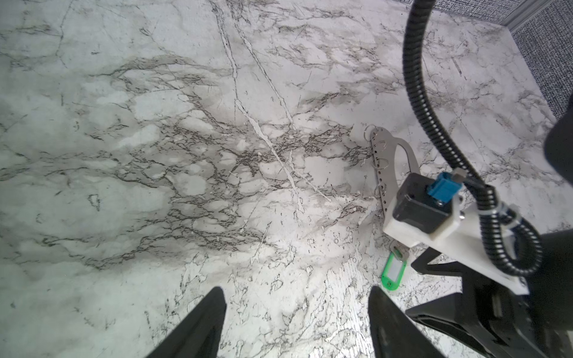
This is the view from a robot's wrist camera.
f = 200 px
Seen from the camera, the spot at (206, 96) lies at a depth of 24.4 centimetres.
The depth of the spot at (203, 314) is 8.3 centimetres.
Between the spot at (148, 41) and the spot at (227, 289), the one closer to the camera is the spot at (227, 289).
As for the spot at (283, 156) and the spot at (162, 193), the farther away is the spot at (283, 156).
